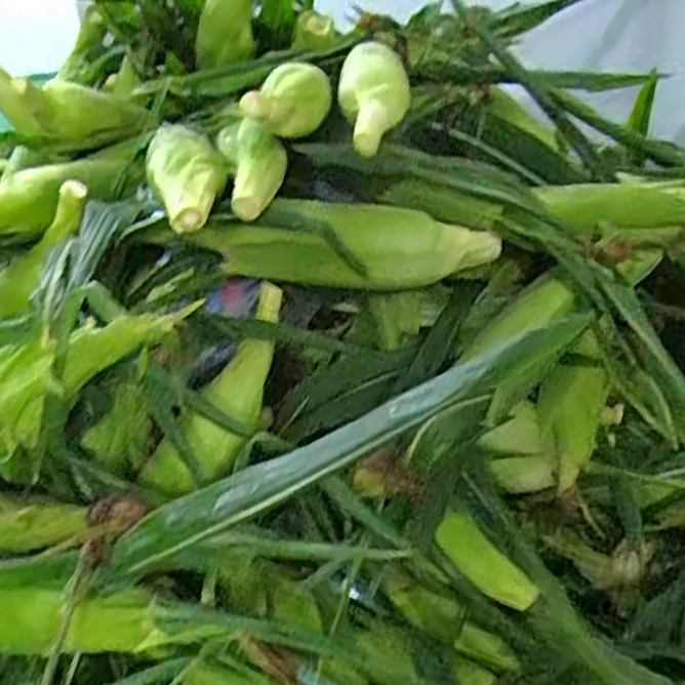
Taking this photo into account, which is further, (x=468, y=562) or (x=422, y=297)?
(x=422, y=297)

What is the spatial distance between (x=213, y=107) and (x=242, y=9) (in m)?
0.102

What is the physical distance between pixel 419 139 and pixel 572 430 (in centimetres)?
33.2

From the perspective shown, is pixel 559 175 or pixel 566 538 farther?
pixel 559 175

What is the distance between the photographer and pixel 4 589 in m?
0.453

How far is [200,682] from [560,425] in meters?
0.325

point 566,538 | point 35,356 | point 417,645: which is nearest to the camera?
point 35,356

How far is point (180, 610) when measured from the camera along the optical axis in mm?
423

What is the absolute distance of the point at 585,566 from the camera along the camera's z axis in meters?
0.580

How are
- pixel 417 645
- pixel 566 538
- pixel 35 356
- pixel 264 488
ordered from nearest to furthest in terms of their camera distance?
pixel 264 488, pixel 35 356, pixel 417 645, pixel 566 538

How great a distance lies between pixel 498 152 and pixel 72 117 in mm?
411

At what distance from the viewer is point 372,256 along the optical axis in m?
0.560

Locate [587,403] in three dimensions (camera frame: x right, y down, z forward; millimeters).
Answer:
(193, 48, 578)

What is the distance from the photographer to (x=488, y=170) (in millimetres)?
643

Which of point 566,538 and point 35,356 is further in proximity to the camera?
point 566,538

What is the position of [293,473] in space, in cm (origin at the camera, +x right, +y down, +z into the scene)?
(-2.7, 7.3, 40.8)

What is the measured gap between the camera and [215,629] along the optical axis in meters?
0.422

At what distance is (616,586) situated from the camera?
22.68 inches

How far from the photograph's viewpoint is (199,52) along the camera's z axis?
0.780 meters

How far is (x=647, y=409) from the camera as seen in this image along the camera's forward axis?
54.4 cm

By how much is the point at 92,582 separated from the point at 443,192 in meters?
0.399

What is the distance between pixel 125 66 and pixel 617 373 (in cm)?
63.1

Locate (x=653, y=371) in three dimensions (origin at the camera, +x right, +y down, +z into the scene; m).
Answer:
(0.228, 0.021, 0.537)
